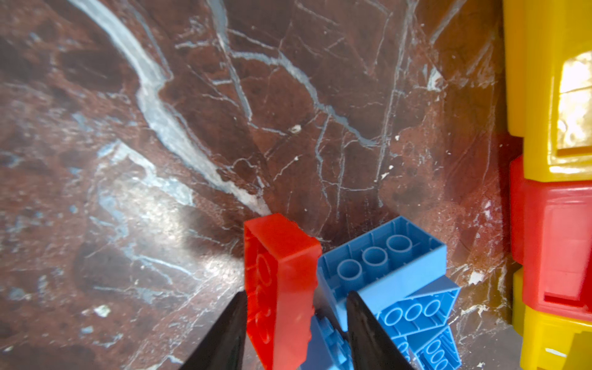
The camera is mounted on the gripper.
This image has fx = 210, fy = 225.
fingertip centering move for the red lego at <282, 253> (inches) = 0.2 to the left, 1.3 up
